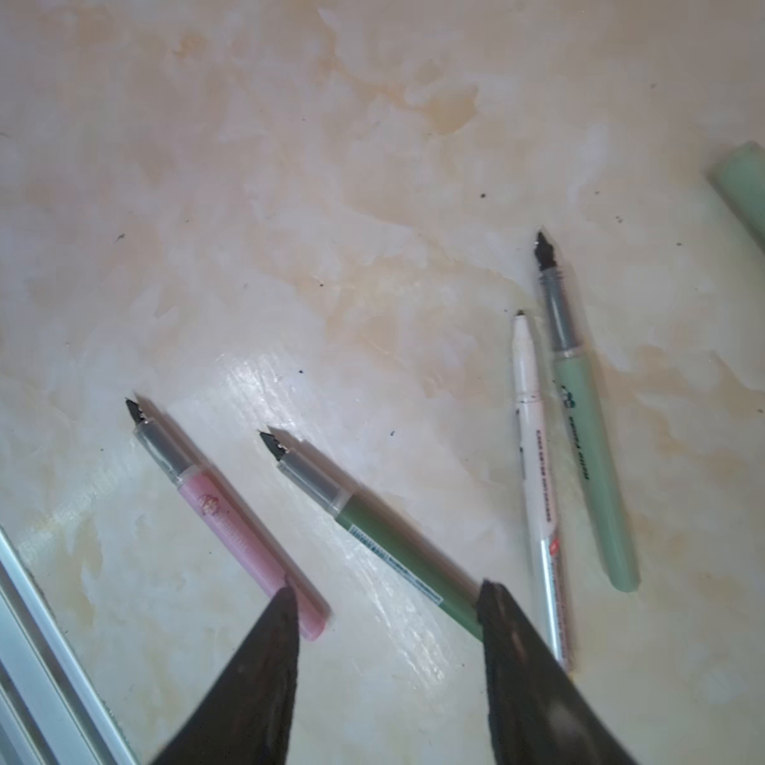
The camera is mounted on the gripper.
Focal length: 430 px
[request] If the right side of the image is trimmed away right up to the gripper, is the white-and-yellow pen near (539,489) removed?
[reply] yes
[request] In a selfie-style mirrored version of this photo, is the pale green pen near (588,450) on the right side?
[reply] no
